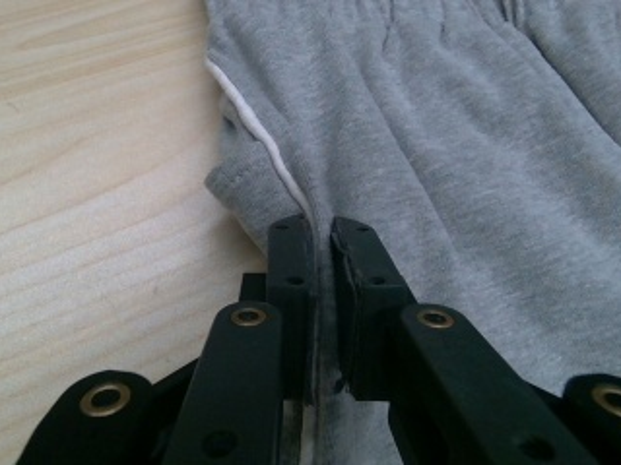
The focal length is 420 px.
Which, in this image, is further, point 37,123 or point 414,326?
point 37,123

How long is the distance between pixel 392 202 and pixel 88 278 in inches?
3.66

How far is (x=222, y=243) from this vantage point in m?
0.129

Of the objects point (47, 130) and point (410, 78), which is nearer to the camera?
point (47, 130)

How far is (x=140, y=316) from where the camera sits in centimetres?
11.7

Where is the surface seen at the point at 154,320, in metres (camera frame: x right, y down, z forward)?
(-0.045, 0.025, 0.117)

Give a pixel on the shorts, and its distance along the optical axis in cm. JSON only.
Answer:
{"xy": [474, 146], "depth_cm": 15.7}

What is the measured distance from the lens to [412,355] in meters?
0.069

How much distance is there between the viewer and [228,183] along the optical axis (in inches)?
4.42

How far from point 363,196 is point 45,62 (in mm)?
124

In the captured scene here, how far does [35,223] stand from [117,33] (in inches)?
3.22

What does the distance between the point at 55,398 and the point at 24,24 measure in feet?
0.449

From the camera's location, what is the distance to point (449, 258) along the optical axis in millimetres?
125

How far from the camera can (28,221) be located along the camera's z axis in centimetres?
12.2

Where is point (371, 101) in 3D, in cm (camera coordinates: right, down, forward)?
(2.2, -4.7, 15.3)

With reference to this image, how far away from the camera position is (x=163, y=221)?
130mm

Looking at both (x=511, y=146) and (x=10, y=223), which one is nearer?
(x=10, y=223)

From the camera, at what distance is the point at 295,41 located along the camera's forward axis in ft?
0.541
